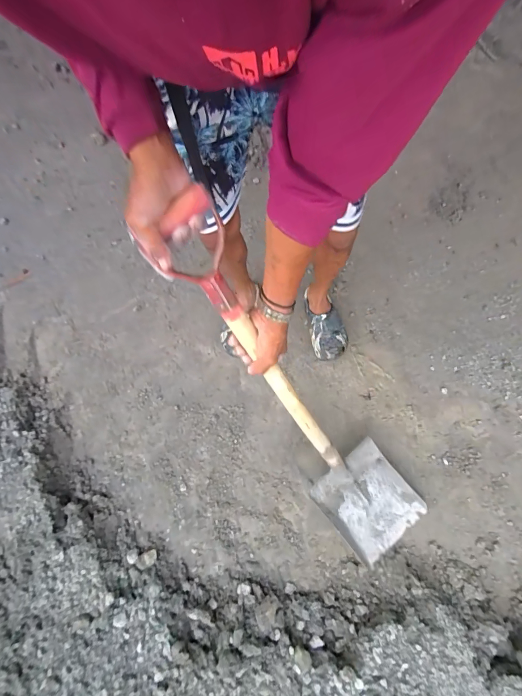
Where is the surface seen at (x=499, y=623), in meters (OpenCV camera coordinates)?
(0.614, 0.710, 0.860)

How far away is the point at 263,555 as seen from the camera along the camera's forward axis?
930mm

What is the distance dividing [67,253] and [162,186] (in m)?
1.077

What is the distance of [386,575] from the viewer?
903mm

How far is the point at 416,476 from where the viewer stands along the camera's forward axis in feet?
3.223

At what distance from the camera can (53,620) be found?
808mm

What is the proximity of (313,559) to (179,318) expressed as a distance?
84.8 centimetres

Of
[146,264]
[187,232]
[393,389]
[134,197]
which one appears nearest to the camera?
[134,197]

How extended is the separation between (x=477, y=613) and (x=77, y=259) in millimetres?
1673

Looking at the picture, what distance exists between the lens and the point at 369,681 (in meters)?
0.771

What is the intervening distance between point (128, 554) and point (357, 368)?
0.867m

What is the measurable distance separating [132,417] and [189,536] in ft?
1.288

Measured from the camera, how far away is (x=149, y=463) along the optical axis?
3.323ft

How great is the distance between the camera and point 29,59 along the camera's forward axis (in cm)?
160.2

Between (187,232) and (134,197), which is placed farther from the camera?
(187,232)

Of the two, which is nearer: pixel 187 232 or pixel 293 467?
pixel 187 232

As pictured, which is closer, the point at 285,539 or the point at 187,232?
the point at 187,232

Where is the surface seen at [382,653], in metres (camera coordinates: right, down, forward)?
(0.289, 0.725, 0.789)

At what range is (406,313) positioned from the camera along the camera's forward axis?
1.122 m

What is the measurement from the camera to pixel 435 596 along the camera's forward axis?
0.858m

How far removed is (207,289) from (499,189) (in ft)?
4.548

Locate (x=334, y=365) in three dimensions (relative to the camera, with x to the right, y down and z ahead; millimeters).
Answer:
(238, 58, 1078)

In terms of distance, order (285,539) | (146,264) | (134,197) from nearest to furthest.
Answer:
(134,197)
(285,539)
(146,264)
